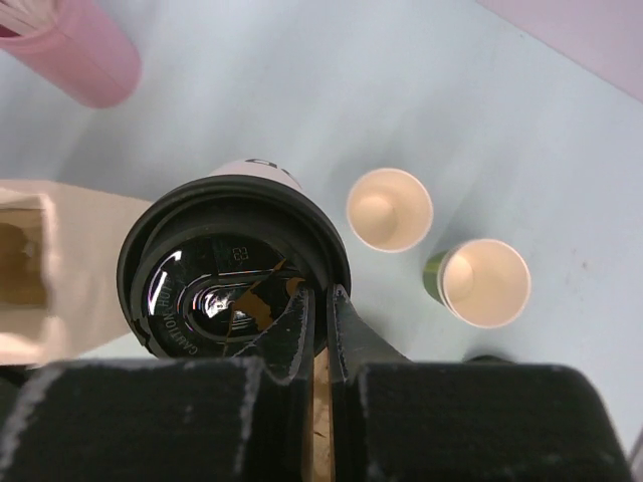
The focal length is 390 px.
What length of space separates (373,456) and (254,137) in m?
0.514

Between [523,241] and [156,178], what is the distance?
492mm

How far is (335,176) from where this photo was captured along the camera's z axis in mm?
515

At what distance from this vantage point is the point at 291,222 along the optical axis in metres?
0.141

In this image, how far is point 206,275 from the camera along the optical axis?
0.464 feet

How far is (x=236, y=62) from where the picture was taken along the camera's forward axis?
51.7 centimetres

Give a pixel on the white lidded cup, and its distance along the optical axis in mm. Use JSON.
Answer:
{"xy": [233, 266], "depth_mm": 141}

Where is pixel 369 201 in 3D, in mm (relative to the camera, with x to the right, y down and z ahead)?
(61, -49, 509)

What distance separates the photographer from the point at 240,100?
515mm

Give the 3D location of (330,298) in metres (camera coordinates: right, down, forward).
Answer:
(0.002, 0.018, 0.120)

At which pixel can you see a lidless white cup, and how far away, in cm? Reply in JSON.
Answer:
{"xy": [389, 209], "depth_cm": 50.8}

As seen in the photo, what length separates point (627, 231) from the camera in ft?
1.724

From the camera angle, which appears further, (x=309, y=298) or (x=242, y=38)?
(x=242, y=38)

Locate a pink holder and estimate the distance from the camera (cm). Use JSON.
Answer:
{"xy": [75, 50], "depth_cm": 39.4}

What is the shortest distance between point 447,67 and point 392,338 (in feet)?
1.221

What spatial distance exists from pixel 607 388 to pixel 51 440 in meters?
0.654

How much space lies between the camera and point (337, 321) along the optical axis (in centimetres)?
10.0

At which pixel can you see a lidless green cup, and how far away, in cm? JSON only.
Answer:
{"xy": [485, 282], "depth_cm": 45.6}

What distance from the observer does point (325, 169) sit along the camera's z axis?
0.515m
